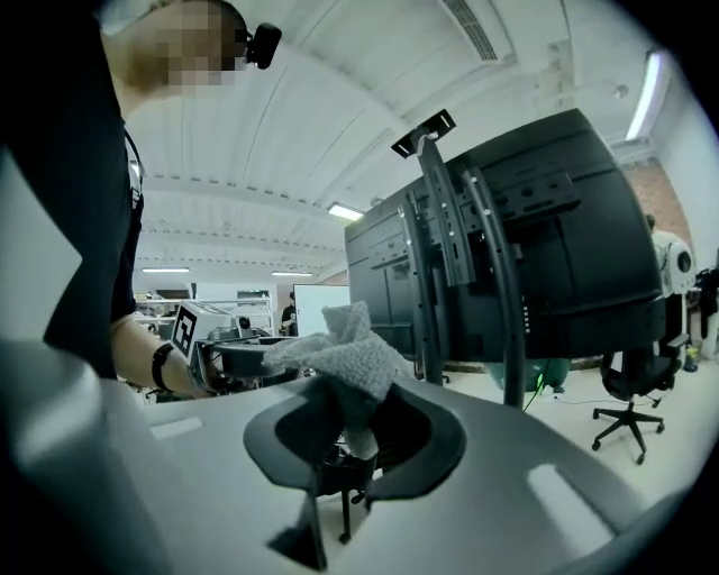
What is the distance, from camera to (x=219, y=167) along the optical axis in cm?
136.6

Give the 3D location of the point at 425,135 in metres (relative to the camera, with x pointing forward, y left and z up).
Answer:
(0.444, -0.220, 0.518)

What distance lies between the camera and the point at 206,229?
7.798 feet

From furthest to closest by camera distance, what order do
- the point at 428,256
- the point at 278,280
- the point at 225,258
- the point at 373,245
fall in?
1. the point at 278,280
2. the point at 225,258
3. the point at 373,245
4. the point at 428,256

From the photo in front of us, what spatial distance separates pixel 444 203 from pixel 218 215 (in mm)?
3174

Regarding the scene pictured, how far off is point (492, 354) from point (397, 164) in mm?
2246

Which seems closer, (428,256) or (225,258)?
(428,256)

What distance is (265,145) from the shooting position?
1305 mm

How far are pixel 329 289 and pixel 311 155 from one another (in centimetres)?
191.7

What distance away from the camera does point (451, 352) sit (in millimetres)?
459

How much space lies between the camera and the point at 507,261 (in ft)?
0.932

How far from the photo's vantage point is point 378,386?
2.93 inches

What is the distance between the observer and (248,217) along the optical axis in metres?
2.410

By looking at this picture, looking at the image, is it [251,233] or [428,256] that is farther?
[251,233]

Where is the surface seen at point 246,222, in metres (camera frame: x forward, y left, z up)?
(2.538, 1.998, 1.119)

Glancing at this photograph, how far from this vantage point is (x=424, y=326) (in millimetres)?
432

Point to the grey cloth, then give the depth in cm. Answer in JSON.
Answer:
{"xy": [343, 357], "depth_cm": 7.5}

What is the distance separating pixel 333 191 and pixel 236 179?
4.271ft
